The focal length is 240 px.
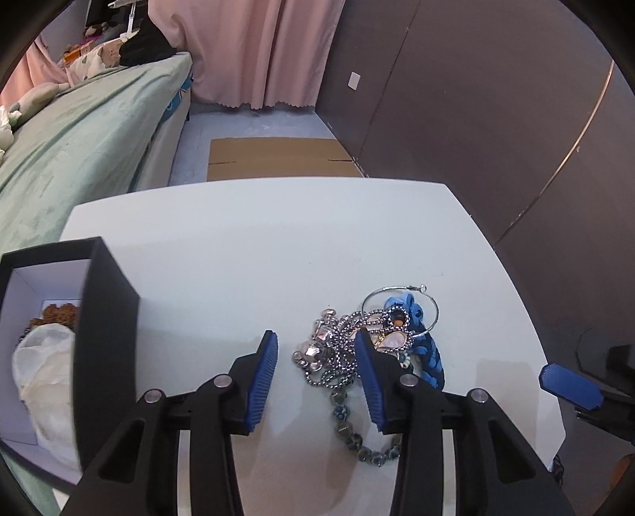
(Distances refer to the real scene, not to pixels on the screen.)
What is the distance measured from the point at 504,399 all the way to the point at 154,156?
785mm

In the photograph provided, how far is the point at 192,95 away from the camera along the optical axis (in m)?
1.042

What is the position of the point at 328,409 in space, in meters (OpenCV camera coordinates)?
(0.006, 0.075, 0.119)

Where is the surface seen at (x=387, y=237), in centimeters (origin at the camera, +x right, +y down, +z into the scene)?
(6.0, -3.0, 20.2)

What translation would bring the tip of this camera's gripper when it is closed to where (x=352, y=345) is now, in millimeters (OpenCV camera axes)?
(20, 6, 1)

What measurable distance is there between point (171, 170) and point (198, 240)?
3.117 ft

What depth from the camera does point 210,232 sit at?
165mm

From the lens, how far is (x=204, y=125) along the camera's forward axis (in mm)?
1089

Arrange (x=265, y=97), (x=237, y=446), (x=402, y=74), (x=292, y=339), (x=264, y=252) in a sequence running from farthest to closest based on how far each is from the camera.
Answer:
(x=265, y=97), (x=402, y=74), (x=264, y=252), (x=292, y=339), (x=237, y=446)

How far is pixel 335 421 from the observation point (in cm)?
11.5

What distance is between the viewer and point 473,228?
24.5 centimetres

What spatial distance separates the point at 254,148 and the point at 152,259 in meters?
1.068

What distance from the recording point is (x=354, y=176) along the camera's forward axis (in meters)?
1.033

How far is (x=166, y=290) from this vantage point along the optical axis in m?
0.134

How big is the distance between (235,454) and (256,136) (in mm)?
1304

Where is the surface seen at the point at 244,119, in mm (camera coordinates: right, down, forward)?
(-430, -898, 1186)

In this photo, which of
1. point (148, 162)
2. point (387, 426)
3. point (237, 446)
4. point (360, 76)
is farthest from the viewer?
point (360, 76)

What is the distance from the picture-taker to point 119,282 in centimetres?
9.5

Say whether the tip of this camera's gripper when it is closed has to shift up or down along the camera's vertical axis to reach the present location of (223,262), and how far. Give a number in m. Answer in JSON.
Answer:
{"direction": "up", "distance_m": 0.041}

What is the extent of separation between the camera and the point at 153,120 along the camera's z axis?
0.428 meters

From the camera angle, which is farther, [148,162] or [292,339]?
[148,162]

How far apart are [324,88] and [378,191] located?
57.02 inches

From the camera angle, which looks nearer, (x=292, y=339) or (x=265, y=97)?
(x=292, y=339)

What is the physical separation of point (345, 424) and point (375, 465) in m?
0.034

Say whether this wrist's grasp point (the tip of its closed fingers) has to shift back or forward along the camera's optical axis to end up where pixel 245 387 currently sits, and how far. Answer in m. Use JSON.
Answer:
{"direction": "back", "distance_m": 0.058}

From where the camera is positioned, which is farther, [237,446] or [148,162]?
[148,162]

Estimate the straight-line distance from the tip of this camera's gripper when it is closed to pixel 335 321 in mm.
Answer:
19
